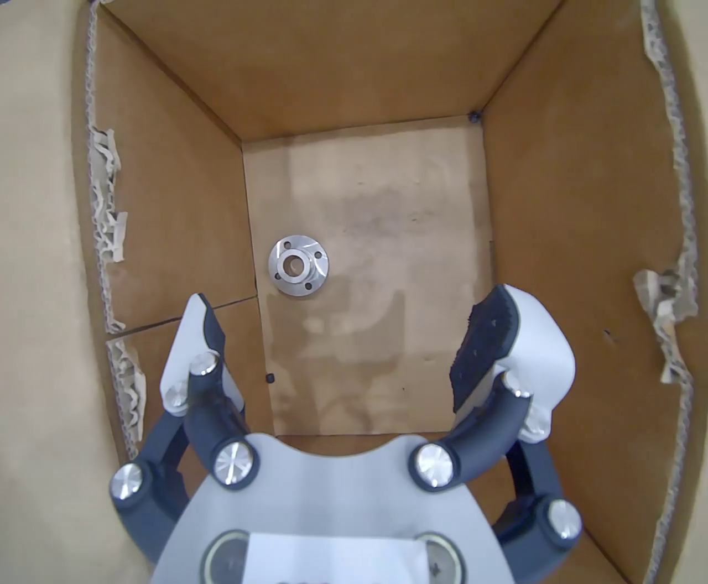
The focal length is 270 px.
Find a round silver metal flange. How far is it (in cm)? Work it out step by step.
Location: (298, 264)
Edges: (298, 235), (298, 296)
Size in pixels = 296 - 235 = 61 px
Real size ~ 5.5 cm
Distance = focal length * real size / size in pixels = 270 * 5.5 / 61 = 24.3 cm
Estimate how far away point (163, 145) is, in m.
0.14
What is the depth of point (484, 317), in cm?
9.1
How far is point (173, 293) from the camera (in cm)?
14.6
